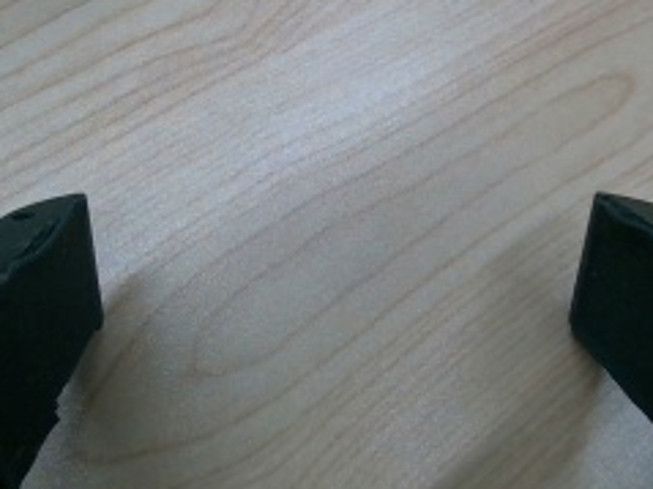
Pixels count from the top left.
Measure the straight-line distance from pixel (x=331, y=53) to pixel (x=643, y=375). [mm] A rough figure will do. roughly 83mm
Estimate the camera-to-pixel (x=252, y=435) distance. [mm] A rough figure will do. Approximately 92mm.
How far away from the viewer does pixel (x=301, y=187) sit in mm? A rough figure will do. I'd estimate 111mm.
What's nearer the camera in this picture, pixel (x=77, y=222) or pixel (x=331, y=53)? Pixel (x=77, y=222) is closer to the camera.
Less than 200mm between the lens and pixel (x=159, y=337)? Yep.
